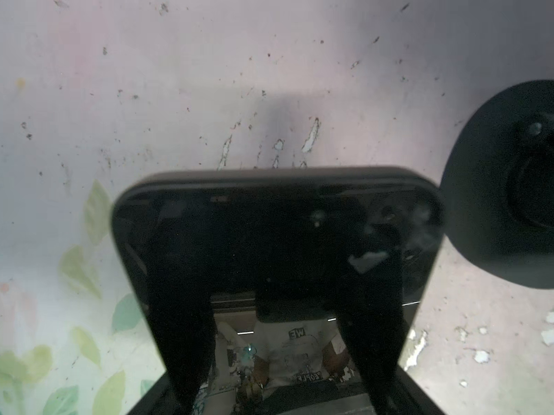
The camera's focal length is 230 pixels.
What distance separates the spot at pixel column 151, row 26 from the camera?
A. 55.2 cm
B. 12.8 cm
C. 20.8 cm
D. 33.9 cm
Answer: B
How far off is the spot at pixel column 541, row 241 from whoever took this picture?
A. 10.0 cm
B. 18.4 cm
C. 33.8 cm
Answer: A
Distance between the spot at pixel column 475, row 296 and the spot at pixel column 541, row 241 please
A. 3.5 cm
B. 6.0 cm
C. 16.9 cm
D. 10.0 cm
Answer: A
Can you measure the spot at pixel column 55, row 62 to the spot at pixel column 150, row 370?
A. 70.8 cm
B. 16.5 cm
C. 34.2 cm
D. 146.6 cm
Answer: B
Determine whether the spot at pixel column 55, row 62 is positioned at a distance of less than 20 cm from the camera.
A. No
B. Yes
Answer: B
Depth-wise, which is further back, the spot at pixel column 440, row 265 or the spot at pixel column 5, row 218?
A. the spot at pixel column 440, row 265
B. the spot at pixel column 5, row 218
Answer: B
